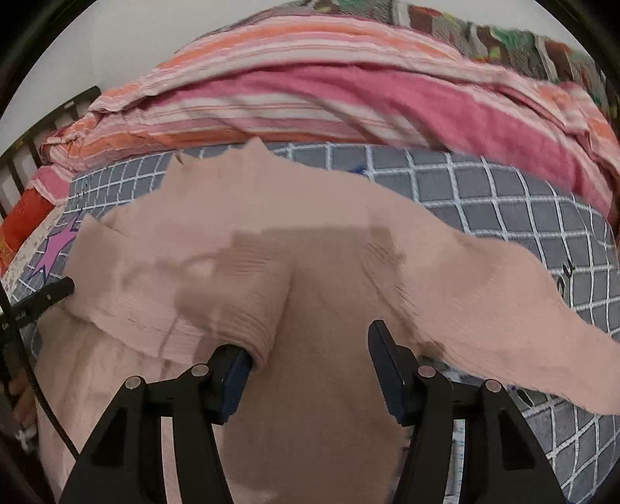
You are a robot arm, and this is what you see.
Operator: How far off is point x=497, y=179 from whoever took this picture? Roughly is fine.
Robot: 7 inches
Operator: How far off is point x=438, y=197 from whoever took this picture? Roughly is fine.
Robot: 8 inches
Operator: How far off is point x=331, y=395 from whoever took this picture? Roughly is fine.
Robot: 4 inches
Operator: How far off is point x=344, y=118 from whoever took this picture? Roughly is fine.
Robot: 9 inches
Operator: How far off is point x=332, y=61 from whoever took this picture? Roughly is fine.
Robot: 7 inches
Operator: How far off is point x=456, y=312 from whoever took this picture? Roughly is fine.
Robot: 5 inches
